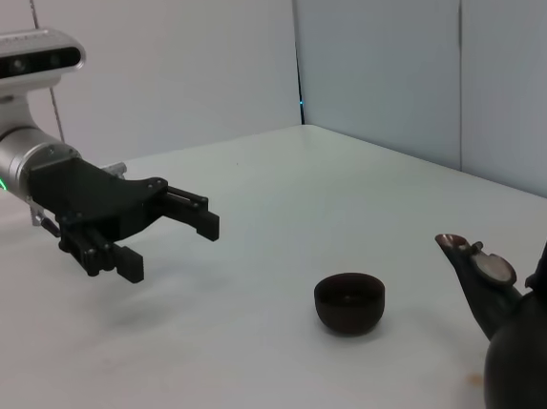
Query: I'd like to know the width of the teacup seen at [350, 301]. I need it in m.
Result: 0.049 meters
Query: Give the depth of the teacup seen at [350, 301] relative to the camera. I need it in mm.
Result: 434 millimeters
